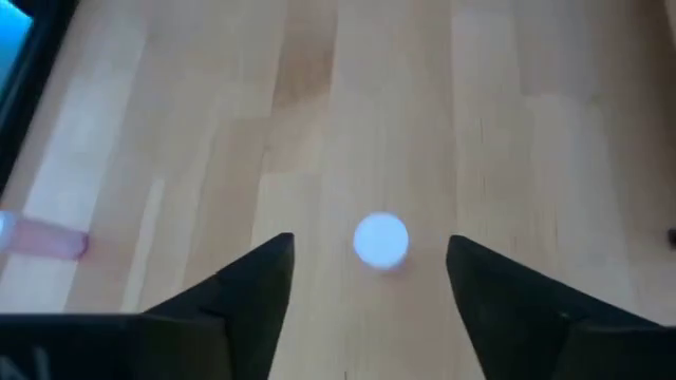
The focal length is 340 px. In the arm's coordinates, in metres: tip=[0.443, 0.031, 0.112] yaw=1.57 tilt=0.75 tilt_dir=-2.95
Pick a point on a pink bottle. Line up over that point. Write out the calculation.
Pink bottle: at (32, 236)
Going straight down, the gripper lands at: (391, 292)
Gap right in the image: about -0.235 m
Gap up in the image: about 0.036 m
Image right, in the arm's axes = (cos(yaw), sin(yaw)) = (cos(1.57), sin(1.57)) = (0.001, 1.000)
Image up, in the arm's axes = (-sin(yaw), cos(yaw)) = (-1.000, 0.001)
Move = gap right * image right + gap up * image up = -0.235 * (0.001, 1.000) + 0.036 * (-1.000, 0.001) = (-0.036, -0.235) m
New position = tip + move = (0.443, 0.031) + (-0.036, -0.235) = (0.407, -0.204) m
Length of the move = sqrt((-0.036)^2 + (-0.235)^2) = 0.238 m
Already lined up (within 0.02 m)? 0.238 >= 0.02, so no
